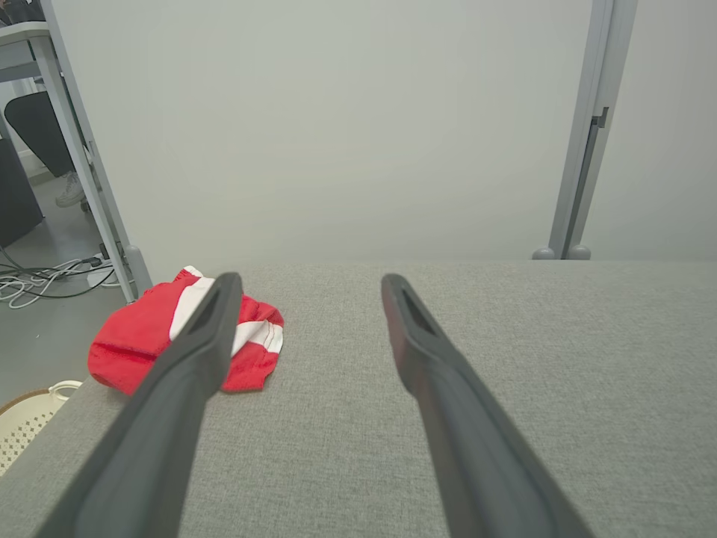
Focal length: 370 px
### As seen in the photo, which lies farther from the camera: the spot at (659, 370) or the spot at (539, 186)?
The spot at (539, 186).

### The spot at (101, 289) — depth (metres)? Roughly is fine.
1.15 meters.

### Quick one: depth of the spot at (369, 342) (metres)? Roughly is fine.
0.34 meters.

